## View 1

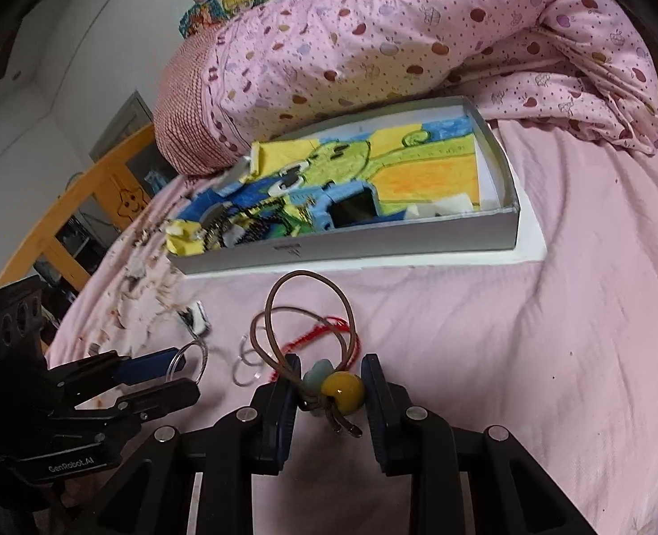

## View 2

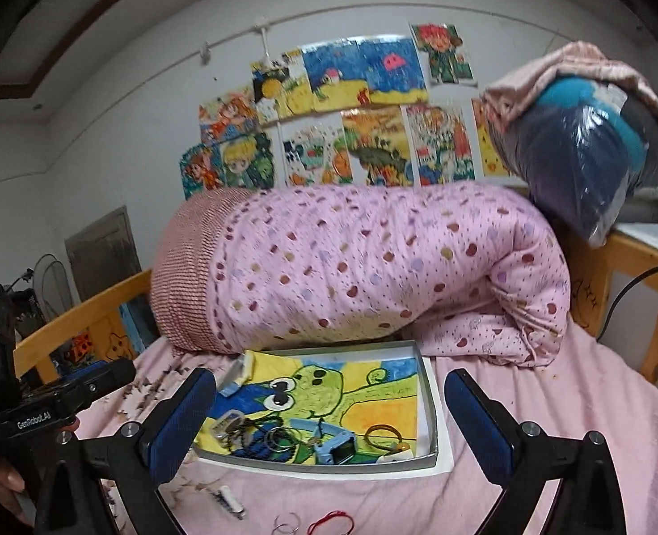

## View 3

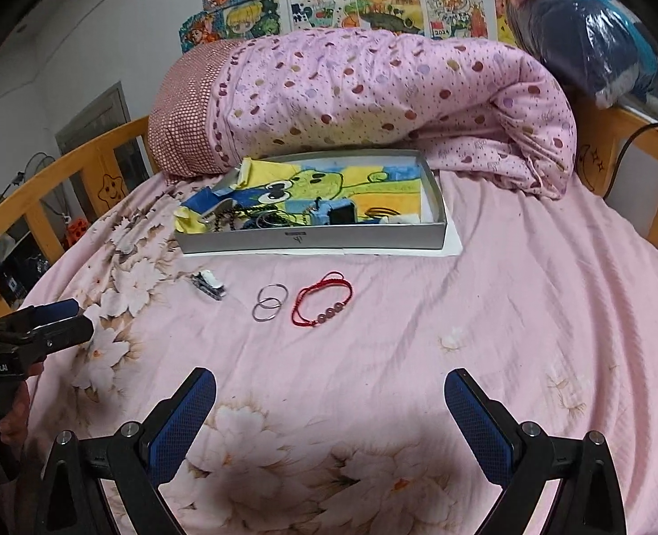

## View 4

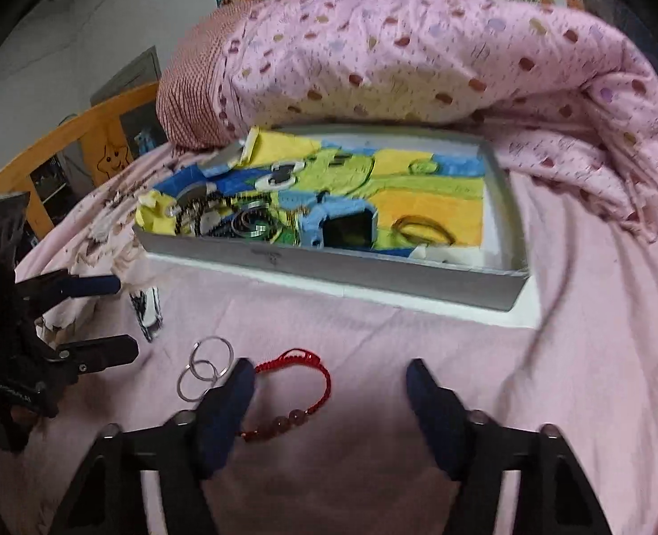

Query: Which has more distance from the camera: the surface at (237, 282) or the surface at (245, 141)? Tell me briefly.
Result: The surface at (245, 141) is the farther one.
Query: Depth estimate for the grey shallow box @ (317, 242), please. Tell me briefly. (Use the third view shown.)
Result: That's 30.4 centimeters.
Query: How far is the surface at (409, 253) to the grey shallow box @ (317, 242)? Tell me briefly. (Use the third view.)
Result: Around 10.0 centimeters, point to point.
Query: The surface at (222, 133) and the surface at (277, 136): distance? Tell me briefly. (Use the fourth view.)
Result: Roughly 12.1 centimeters in a straight line.
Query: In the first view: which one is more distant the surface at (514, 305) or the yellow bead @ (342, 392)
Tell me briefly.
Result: It's the surface at (514, 305).
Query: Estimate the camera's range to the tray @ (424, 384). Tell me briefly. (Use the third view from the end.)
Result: About 37.3 centimeters.
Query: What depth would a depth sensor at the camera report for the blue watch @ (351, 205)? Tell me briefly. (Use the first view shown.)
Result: Around 19.4 centimeters.
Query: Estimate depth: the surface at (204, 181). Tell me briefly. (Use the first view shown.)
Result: It's roughly 54.6 centimeters from the lens.
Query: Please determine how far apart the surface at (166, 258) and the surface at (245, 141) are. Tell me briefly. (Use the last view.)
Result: ~23.2 centimeters
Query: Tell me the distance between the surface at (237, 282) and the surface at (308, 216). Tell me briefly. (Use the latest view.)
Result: 7.2 centimeters or so.
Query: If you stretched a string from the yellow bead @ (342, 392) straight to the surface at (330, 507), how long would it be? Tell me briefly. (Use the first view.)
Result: Around 6.2 centimeters, point to point.
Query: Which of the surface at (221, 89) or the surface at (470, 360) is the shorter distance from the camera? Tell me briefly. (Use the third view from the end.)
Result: That's the surface at (470, 360).
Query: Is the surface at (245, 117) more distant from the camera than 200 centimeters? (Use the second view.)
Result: Nope
